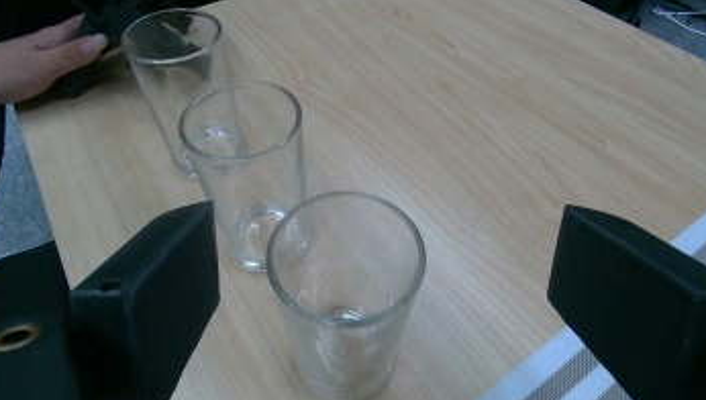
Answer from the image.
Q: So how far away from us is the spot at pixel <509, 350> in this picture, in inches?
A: Approximately 10.3in
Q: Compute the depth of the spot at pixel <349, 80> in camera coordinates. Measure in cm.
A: Approximately 43.0cm
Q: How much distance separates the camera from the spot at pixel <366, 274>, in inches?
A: Approximately 9.3in
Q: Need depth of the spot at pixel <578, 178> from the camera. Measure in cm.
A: Approximately 35.3cm
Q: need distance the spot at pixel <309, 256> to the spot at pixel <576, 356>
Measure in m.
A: Approximately 0.173m
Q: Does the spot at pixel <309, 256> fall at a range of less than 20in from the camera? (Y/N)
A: Y
